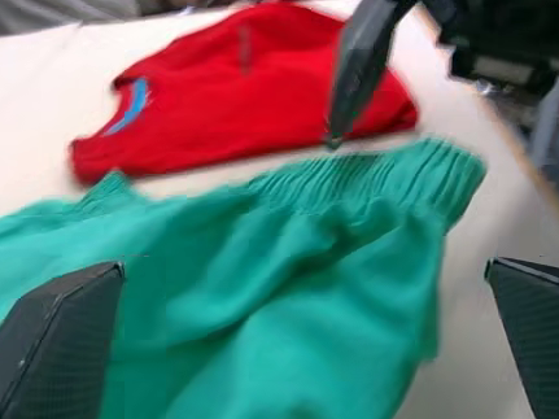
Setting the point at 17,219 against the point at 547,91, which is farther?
the point at 17,219

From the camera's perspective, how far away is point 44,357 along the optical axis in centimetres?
6.3

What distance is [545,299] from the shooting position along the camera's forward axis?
0.278 ft

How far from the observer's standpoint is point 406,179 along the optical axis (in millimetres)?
195

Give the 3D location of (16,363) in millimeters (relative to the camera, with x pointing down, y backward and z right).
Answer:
(19, -60, -33)

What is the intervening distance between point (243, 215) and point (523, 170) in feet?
0.676

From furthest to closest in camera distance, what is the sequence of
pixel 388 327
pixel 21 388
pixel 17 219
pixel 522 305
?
pixel 17 219, pixel 388 327, pixel 522 305, pixel 21 388

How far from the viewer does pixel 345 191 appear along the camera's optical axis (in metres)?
0.197

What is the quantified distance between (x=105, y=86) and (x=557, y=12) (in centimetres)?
45.2

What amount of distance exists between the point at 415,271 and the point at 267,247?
4.8 cm

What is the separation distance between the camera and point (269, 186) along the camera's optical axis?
0.670 ft

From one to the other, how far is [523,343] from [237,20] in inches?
16.38

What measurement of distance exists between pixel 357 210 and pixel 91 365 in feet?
0.364

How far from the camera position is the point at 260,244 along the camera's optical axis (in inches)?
6.68

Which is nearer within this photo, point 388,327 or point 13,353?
point 13,353

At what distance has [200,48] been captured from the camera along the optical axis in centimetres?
47.2

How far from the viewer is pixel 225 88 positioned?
0.404 m

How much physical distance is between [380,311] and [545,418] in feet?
0.197

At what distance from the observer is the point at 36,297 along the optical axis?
0.244ft

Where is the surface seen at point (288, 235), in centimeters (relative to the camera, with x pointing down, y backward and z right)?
(0.8, -16.4, 0.3)

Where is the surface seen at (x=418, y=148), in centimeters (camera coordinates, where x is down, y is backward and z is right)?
(-2.4, -20.9, 5.5)

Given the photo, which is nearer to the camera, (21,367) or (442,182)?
(21,367)

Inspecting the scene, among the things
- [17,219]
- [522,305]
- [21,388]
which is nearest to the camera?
[21,388]
